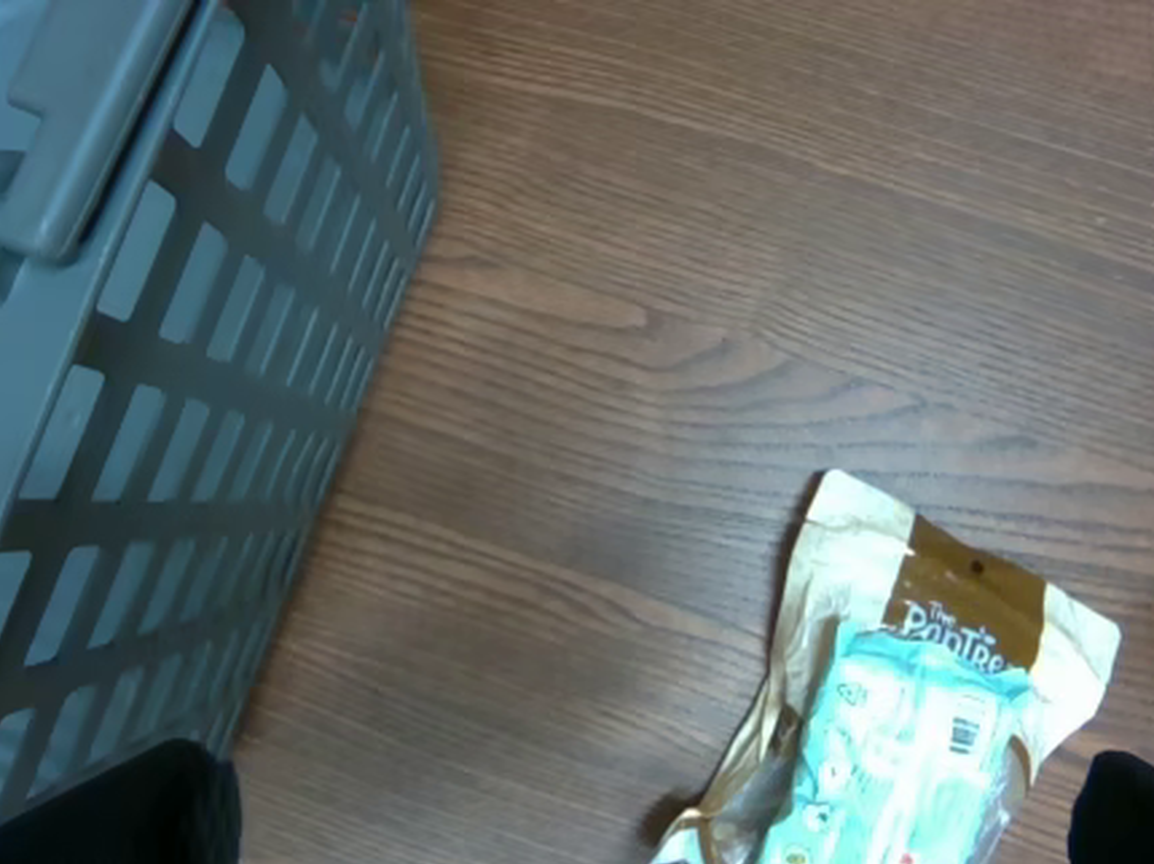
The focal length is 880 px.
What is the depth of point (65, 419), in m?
0.17
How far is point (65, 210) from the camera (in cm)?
13.1
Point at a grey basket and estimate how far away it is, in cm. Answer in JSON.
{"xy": [95, 266], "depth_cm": 14.1}
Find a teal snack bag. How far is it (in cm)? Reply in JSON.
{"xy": [943, 658], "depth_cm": 34.9}
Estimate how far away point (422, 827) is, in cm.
38.6
